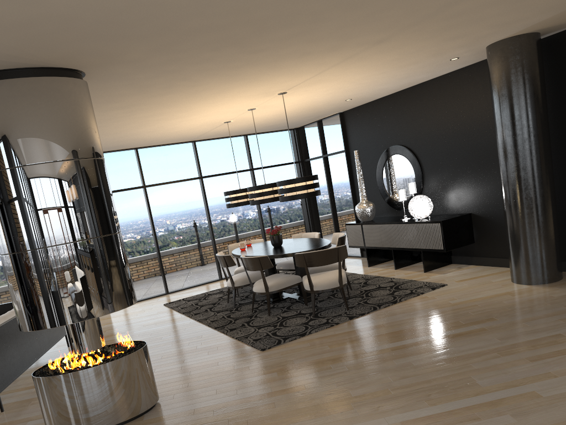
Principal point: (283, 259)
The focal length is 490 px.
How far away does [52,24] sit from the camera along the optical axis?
109 inches

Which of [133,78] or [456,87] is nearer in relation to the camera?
[133,78]

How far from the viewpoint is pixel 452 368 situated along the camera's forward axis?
3.82 metres

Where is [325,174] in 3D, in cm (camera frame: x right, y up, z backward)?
(84, 169, -975)

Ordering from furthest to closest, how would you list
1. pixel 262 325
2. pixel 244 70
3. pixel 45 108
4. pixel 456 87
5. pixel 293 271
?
pixel 293 271 > pixel 456 87 > pixel 262 325 > pixel 244 70 > pixel 45 108

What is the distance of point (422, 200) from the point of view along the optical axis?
23.2ft

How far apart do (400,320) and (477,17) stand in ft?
9.65

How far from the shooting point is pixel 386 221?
7.80 m

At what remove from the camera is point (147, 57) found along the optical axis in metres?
3.67

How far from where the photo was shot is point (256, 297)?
744 cm

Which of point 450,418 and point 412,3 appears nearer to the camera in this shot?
point 450,418

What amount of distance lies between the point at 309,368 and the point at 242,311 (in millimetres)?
2585

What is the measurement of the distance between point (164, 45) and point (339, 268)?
128 inches

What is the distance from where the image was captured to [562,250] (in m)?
5.92

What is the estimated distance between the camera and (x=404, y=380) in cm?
376

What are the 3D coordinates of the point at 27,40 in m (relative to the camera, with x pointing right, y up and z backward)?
(-1.53, 1.31, -2.92)

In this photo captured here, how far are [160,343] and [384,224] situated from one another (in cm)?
391

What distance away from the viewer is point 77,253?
3620mm

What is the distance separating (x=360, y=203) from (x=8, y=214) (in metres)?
5.89

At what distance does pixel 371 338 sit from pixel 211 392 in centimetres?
164

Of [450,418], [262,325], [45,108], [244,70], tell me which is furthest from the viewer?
[262,325]

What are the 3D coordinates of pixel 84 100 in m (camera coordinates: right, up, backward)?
(-1.50, 1.19, -3.69)
